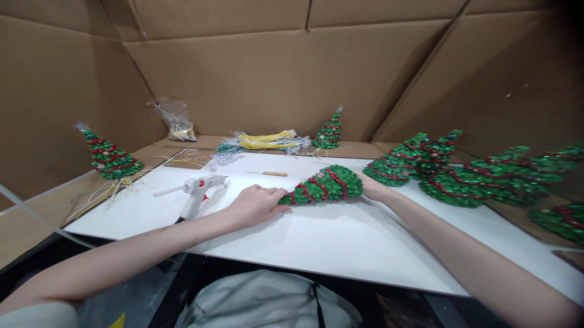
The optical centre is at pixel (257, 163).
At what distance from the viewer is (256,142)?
53.9cm

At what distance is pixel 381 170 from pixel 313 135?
1.067ft

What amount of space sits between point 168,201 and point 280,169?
1.051 ft

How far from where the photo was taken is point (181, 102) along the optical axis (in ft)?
2.01

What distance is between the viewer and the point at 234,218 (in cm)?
23.1

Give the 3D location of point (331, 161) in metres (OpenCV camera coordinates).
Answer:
(0.253, -0.008, 0.486)

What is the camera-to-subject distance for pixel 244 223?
9.39 inches

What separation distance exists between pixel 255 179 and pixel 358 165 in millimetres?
337

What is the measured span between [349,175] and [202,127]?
25.49 inches

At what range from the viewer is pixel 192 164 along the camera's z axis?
1.562ft

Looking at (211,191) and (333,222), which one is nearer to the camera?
(333,222)

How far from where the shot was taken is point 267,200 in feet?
0.80

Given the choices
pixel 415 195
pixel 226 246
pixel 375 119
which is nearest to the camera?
pixel 226 246

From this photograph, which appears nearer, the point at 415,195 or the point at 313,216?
the point at 313,216

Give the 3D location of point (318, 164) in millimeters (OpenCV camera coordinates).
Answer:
(201, 5, 473)

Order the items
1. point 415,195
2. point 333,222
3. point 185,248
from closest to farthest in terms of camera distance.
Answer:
point 185,248 → point 333,222 → point 415,195

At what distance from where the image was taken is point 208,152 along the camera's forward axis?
0.55 m

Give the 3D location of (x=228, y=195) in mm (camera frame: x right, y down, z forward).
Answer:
(-71, 108, 355)

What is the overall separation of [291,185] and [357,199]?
157 mm

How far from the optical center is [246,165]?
47.4 cm

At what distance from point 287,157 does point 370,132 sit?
15.32 inches

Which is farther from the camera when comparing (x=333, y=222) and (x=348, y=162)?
(x=348, y=162)

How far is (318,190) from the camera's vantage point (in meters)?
0.29
